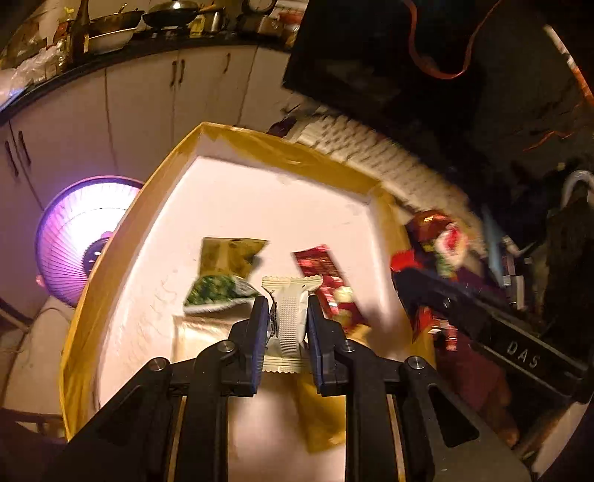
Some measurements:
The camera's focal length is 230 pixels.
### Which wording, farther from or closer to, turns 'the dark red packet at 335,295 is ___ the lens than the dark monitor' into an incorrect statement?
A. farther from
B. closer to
A

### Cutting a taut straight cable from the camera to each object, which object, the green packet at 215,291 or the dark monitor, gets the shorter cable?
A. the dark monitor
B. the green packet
B

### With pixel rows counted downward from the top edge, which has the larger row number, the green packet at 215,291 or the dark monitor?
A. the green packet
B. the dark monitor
A

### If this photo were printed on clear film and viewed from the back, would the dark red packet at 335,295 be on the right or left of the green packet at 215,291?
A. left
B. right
A

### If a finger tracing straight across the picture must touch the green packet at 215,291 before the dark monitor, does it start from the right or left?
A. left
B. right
A

